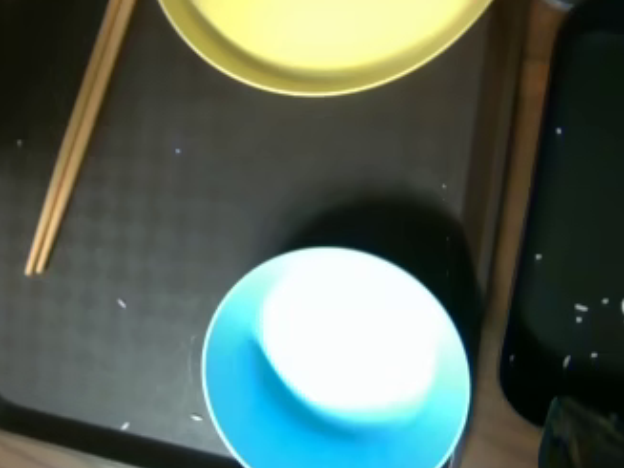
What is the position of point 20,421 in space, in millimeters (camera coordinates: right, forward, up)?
(-180, 363, -116)

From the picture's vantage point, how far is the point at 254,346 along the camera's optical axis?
12.68 inches

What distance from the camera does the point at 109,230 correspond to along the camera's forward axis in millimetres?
345

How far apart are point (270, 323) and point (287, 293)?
1.9cm

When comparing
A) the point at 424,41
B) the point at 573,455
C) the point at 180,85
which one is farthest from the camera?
the point at 180,85

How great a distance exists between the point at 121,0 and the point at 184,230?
0.133m

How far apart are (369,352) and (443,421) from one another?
5.0 cm

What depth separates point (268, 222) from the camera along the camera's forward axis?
33.1cm

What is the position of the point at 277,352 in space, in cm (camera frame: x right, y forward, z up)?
(-1.9, 32.7, -6.2)

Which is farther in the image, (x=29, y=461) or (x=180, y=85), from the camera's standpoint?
(x=29, y=461)

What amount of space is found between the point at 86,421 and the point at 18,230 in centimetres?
12.2

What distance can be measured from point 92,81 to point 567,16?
0.244 m

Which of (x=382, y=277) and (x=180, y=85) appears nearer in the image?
(x=382, y=277)

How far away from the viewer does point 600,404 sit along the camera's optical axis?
1.027 ft

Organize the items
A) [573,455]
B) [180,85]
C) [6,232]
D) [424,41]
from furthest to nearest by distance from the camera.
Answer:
1. [6,232]
2. [180,85]
3. [424,41]
4. [573,455]

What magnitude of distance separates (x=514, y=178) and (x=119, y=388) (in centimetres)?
24.2

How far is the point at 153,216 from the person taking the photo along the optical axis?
340 millimetres

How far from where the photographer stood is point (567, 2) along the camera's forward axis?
0.299 m

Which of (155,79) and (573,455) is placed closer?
(573,455)

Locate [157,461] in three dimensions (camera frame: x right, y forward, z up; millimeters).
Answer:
(-89, 347, -130)

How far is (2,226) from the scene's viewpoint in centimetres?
35.6

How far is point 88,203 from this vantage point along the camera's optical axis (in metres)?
0.346

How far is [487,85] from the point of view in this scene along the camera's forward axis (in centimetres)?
30.9
